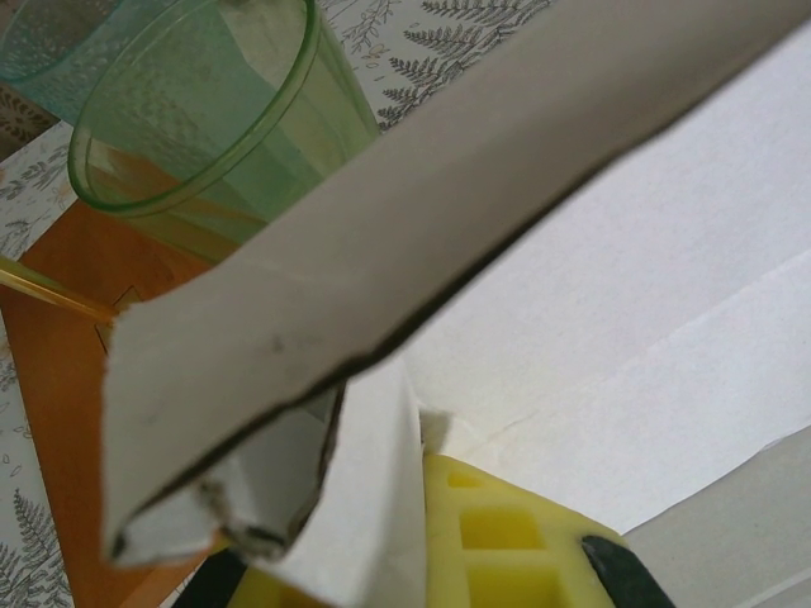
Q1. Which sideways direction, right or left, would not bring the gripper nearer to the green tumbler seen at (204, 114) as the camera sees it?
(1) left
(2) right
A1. 2

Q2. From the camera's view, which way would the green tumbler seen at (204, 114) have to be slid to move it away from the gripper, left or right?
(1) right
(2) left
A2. 2

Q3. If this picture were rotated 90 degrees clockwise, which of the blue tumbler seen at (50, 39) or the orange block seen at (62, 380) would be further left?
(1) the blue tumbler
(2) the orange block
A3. 2

